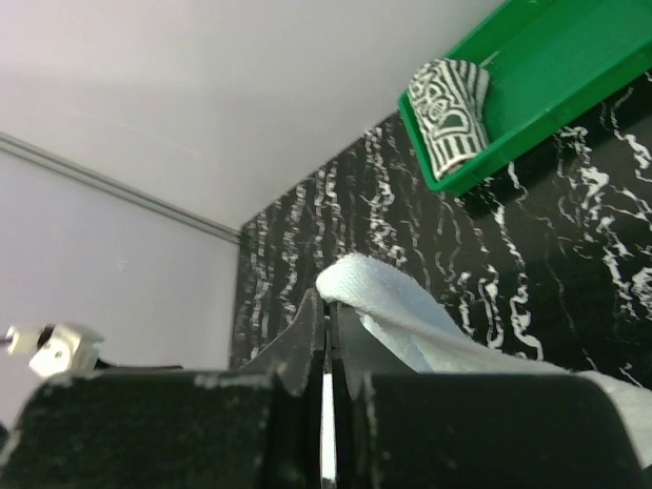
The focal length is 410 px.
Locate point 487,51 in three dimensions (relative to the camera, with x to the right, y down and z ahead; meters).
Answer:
(0.277, -0.333, 0.701)

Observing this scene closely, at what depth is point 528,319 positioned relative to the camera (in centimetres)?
50.9

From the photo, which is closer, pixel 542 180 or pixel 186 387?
pixel 186 387

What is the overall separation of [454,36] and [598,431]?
2.682ft

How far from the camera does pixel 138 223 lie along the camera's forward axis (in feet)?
3.387

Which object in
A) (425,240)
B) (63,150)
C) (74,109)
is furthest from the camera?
(63,150)

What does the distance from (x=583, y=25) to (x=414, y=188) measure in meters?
0.342

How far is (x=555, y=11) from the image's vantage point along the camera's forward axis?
643 millimetres

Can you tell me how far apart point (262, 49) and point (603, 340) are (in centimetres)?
67.5

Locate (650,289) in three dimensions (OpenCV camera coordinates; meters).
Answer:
(0.343, 0.048, 0.425)

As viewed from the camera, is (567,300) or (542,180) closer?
(567,300)

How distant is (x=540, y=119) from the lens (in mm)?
540

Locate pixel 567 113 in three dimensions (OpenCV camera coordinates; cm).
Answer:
(32.1, -17.5, 54.0)

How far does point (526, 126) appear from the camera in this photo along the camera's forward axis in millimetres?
546

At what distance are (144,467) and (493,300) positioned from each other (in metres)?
0.577

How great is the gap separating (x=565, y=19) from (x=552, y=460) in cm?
78.0

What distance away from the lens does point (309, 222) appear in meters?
0.948

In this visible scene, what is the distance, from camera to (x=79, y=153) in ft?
3.041

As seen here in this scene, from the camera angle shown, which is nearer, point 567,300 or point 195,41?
point 567,300

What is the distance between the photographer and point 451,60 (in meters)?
0.649

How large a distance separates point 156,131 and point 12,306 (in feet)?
1.442

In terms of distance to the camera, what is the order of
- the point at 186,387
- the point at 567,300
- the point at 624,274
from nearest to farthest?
1. the point at 186,387
2. the point at 624,274
3. the point at 567,300

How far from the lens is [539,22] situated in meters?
0.658
